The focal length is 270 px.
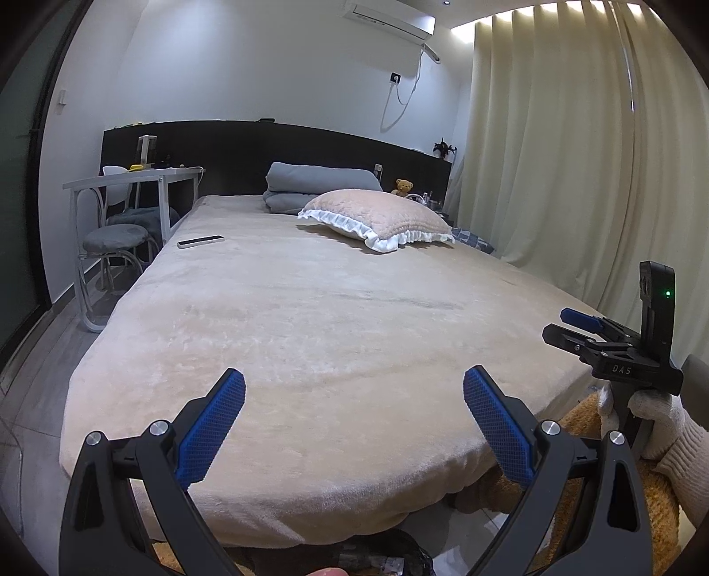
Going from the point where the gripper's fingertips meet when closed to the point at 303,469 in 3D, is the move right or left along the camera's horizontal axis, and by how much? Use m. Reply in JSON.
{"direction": "left", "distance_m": 0.047}

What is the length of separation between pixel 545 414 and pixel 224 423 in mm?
512

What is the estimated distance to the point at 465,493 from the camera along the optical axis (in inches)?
18.75

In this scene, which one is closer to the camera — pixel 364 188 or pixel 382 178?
pixel 364 188

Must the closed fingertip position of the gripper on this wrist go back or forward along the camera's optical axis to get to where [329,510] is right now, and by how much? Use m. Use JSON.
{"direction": "forward", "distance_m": 0.066}

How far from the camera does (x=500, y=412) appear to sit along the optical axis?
0.08m

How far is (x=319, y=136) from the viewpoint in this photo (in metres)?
1.81

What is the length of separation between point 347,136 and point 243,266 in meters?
1.77

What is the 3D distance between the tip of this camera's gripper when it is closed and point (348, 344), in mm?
271

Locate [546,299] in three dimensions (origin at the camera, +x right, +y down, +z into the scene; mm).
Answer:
(667, 11, 793)

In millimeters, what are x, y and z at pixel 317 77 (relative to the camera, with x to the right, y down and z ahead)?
(-302, -1687, 1601)

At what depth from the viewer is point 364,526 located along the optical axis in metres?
0.23

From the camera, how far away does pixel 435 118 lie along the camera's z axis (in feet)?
6.93

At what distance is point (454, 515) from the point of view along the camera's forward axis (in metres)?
0.53

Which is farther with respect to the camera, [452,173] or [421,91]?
[452,173]

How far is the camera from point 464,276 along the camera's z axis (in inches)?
32.37

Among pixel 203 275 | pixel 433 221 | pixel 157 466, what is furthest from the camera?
pixel 433 221

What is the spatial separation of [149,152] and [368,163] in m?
1.65

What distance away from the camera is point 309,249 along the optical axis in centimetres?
79.9

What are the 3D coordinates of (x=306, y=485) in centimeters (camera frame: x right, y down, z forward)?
(-4.3, 16.6, 19.6)

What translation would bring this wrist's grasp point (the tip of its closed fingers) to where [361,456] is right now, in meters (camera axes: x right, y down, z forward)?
(0.005, 0.121, 0.105)

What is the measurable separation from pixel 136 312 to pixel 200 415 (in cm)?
41.0

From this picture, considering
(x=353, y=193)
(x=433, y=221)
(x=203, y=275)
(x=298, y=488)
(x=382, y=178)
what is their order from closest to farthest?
1. (x=298, y=488)
2. (x=203, y=275)
3. (x=353, y=193)
4. (x=433, y=221)
5. (x=382, y=178)

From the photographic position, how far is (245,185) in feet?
5.80

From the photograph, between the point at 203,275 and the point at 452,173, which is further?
the point at 452,173

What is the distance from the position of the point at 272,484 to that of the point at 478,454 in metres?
0.25

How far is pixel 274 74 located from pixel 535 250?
2163 mm
